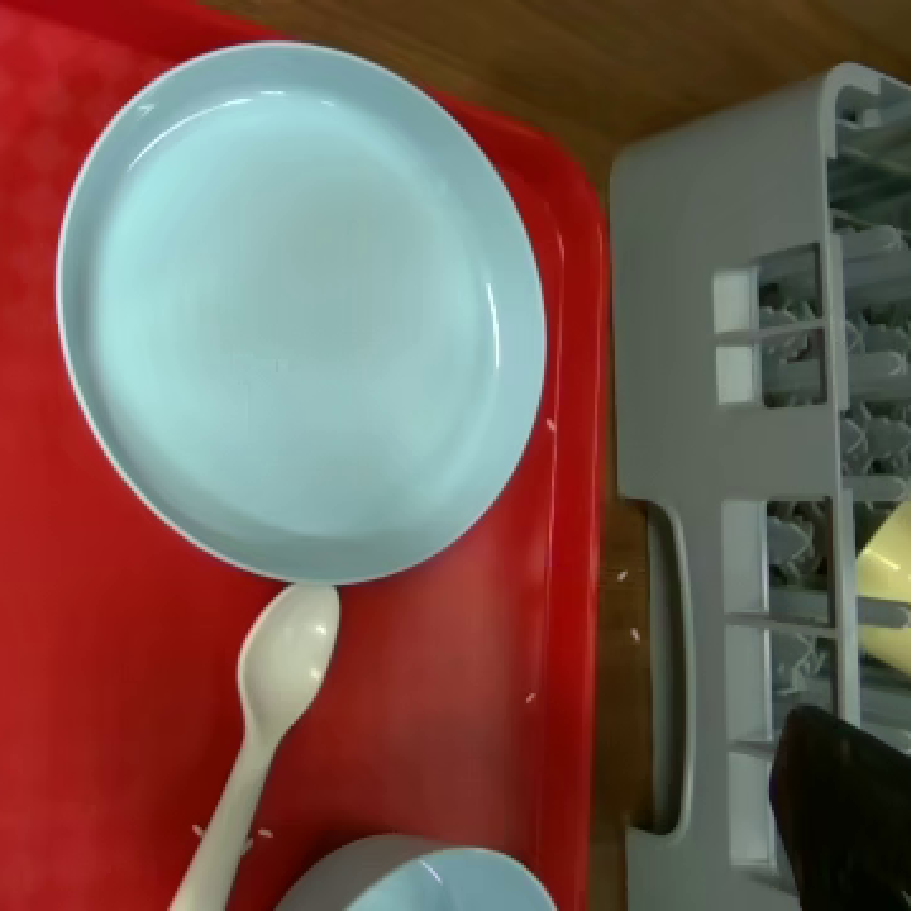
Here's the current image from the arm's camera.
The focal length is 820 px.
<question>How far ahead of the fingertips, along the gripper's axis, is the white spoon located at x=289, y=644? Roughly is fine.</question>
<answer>15 centimetres</answer>
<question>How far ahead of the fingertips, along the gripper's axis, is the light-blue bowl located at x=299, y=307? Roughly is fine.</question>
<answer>22 centimetres</answer>
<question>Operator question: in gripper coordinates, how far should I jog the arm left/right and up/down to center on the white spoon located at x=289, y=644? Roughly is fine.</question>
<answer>left by 3 centimetres, down by 11 centimetres</answer>
